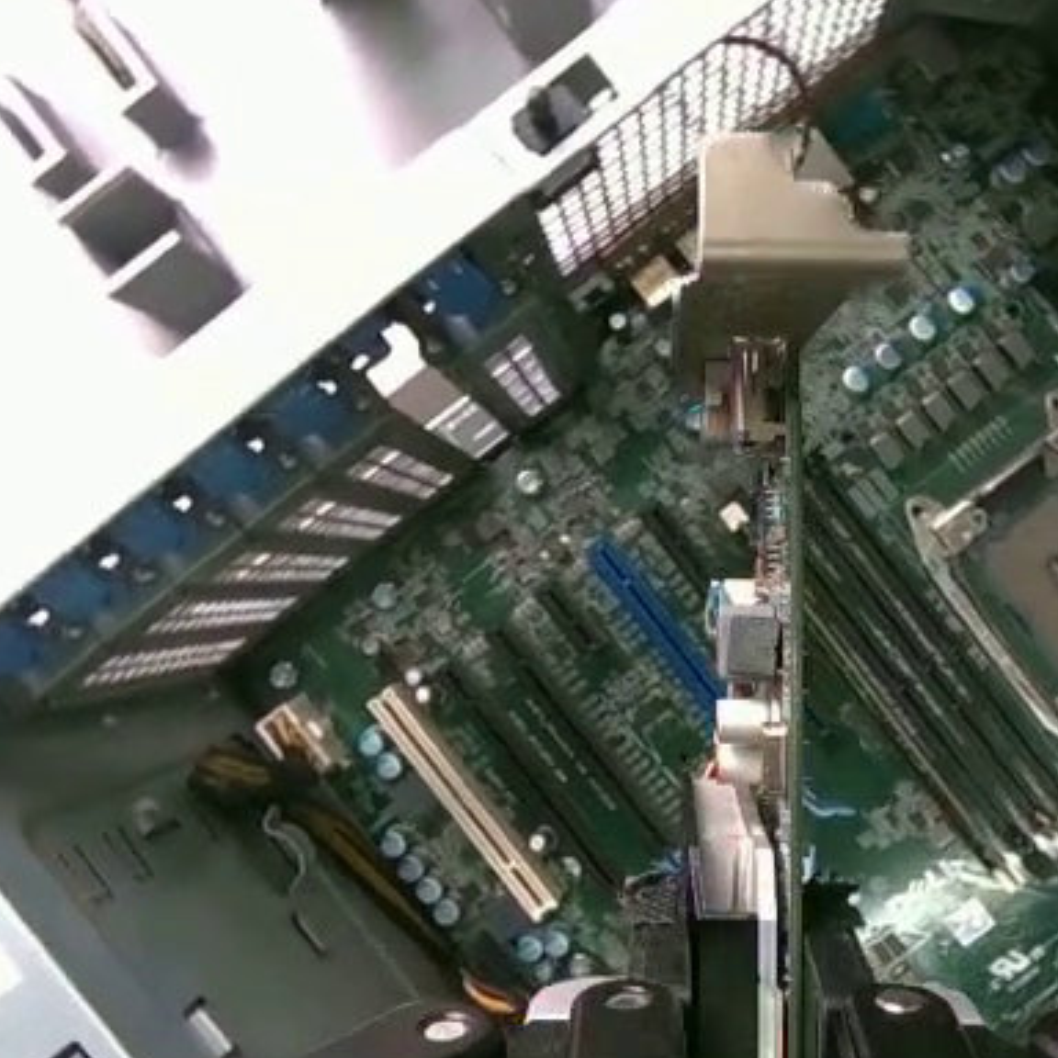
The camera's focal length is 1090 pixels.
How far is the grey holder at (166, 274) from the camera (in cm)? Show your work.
Physical size ≈ 3.1 cm
Edges: (106, 284), (186, 221)
Size in the image = √((186 - 106)² + (284 - 221)²) = 102 px
Distance = focal length · physical size / size in the image = 1090 · 3.1 / 102 = 33.1 cm
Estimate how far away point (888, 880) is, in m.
0.345
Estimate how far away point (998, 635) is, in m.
0.342
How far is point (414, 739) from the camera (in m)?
0.333
